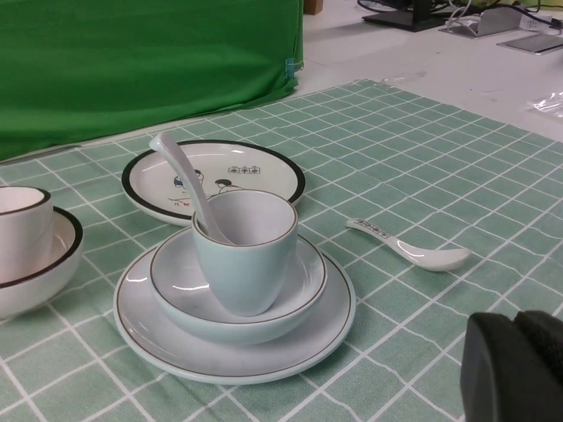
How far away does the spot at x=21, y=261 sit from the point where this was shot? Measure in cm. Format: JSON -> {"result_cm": 36.3}
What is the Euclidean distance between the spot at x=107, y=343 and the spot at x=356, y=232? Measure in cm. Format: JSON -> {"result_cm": 25.7}
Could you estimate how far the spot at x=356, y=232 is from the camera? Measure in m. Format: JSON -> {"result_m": 0.526}
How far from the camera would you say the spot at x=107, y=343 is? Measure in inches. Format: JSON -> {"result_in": 14.7}
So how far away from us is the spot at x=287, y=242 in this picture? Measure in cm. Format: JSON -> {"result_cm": 34.5}
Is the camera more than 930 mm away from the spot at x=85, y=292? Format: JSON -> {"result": false}
